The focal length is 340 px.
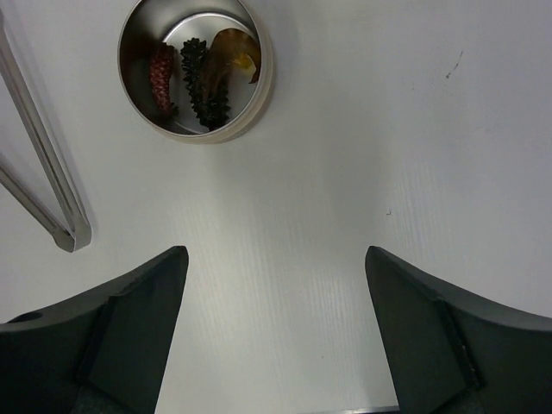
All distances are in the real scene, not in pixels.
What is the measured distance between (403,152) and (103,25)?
28.4cm

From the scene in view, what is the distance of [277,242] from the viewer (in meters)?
0.307

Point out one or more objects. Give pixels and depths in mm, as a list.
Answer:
- lunch box (197, 71): 267 mm

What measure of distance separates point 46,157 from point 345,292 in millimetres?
304

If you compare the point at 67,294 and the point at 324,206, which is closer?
the point at 324,206

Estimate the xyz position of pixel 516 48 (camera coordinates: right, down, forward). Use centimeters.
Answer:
(18.6, -12.8, 26.3)

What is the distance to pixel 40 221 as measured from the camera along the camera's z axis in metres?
0.313

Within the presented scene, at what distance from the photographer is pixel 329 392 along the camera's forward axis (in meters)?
0.324

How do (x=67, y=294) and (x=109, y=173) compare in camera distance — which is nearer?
(x=109, y=173)

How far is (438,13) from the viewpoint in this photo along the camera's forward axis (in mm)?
265

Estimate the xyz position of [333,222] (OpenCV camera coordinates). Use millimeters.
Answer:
(48, 10, 299)

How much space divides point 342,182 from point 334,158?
0.073 feet

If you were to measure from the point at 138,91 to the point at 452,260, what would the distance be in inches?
11.60

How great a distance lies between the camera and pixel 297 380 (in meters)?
0.325

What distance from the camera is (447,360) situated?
0.079 meters

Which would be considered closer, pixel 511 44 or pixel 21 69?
pixel 511 44

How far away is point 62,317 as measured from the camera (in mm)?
73

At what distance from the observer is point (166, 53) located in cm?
26.9
